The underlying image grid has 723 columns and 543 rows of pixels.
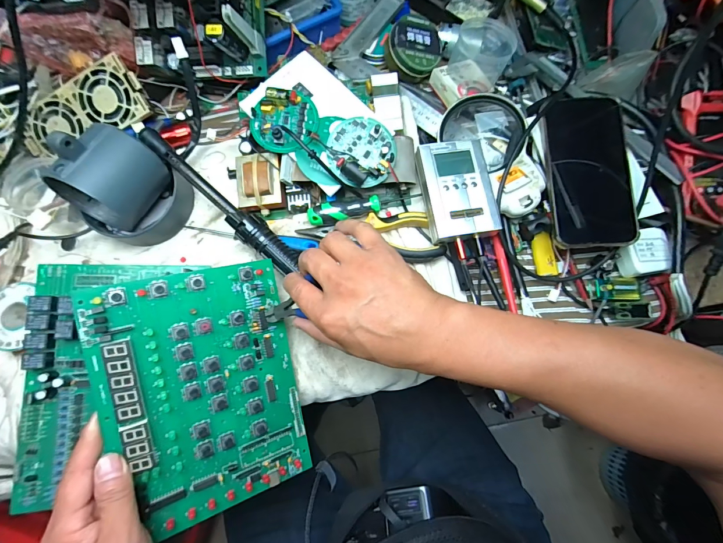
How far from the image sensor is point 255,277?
339 millimetres

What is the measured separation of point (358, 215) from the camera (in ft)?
1.23

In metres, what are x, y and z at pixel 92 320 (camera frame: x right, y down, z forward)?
(-0.211, 0.038, 0.272)

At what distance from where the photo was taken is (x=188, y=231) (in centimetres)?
39.6

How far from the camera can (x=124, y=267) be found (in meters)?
0.37

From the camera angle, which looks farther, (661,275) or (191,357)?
(661,275)

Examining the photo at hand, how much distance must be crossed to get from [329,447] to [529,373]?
952 millimetres

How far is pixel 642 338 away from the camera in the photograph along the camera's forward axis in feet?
0.78

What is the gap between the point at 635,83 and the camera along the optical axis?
1.227 ft

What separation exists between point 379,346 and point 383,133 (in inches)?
8.90

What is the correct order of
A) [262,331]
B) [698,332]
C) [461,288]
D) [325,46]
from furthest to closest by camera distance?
[698,332]
[325,46]
[461,288]
[262,331]

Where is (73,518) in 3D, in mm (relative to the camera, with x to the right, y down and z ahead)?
(-204, 174, 245)

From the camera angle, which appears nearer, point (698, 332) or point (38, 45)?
point (38, 45)

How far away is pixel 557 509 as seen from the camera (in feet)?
3.26

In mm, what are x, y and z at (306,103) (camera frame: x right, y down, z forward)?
(-58, -177, 366)

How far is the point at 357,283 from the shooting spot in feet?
0.84

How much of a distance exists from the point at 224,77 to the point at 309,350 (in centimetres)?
31.9

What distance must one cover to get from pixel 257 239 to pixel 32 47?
29.0 cm

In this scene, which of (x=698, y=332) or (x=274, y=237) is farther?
(x=698, y=332)

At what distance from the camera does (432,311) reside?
0.857 ft

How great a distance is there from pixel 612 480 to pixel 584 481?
11.3 centimetres

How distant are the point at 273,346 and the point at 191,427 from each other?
97 millimetres

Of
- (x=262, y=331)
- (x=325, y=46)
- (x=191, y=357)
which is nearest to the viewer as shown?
(x=191, y=357)
